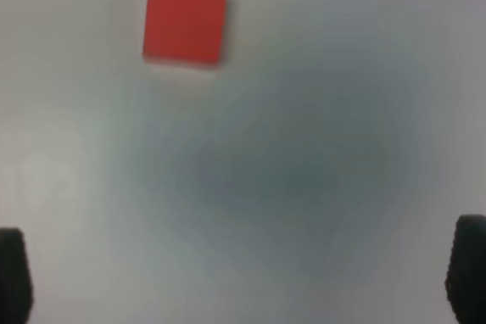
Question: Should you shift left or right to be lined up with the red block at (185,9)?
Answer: left

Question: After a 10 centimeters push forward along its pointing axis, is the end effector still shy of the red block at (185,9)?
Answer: Yes

